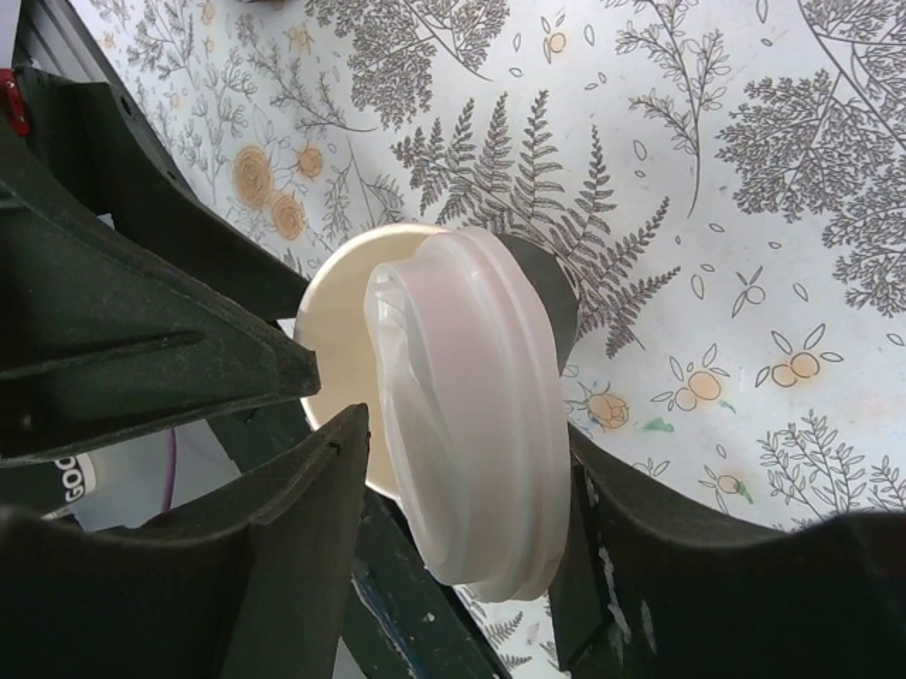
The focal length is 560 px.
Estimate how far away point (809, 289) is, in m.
0.200
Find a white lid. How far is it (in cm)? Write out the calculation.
Pixel: (460, 331)
Opposite edges: (443, 234), (505, 599)
Apparent span = √((505 - 443)² + (599 - 234)²) = 370 px
Physical span ≈ 7.5 cm
Depth = focal length · physical span / apparent span = 560 · 7.5 / 370 = 11.4 cm
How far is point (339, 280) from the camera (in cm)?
16.9
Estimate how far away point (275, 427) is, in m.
0.406
